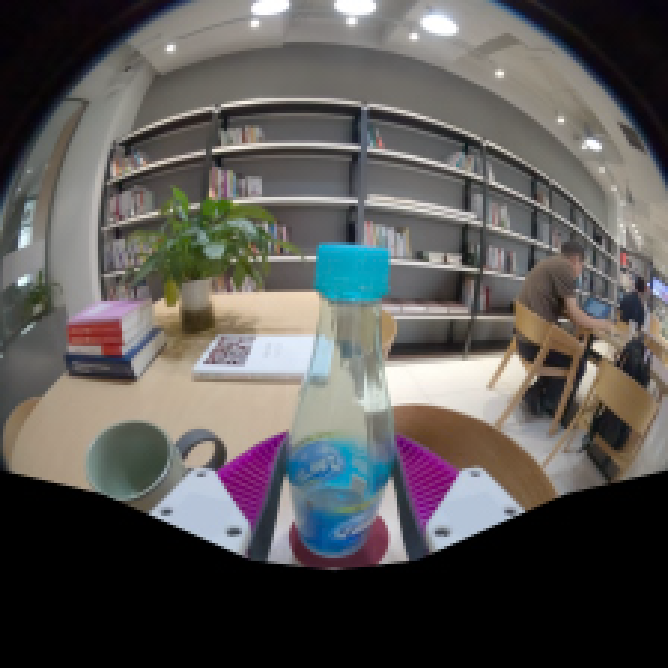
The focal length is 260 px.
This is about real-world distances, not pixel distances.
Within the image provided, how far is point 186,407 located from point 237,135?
1.95 m

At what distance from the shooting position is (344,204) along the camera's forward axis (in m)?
1.86

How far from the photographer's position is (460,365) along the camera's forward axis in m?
2.06

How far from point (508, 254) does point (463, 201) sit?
26.21 inches

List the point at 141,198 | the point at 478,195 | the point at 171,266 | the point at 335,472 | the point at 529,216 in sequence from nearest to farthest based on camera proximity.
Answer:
the point at 335,472, the point at 171,266, the point at 141,198, the point at 478,195, the point at 529,216

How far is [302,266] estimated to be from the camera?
6.443ft

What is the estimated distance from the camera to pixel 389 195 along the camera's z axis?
1857mm

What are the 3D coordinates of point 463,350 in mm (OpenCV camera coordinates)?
(1178, 159, 2187)

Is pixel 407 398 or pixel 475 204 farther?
pixel 475 204

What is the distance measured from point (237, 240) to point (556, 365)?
1.65 m

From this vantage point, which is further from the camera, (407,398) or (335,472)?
(407,398)

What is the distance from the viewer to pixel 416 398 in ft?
5.38

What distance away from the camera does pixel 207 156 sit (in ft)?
4.30

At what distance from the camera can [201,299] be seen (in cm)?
59.0

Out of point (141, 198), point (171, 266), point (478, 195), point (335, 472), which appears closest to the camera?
point (335, 472)

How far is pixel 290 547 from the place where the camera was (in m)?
0.17

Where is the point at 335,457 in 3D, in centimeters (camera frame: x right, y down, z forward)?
(0.0, 5.9, 11.4)

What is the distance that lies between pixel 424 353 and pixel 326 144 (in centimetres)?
188.4

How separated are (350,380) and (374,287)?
0.132 ft

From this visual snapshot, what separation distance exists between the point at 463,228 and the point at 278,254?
1646 mm

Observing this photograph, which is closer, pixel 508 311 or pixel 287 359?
pixel 287 359

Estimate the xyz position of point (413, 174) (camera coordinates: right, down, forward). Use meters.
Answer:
(0.648, -1.322, 1.810)

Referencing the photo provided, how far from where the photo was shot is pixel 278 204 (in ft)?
5.79
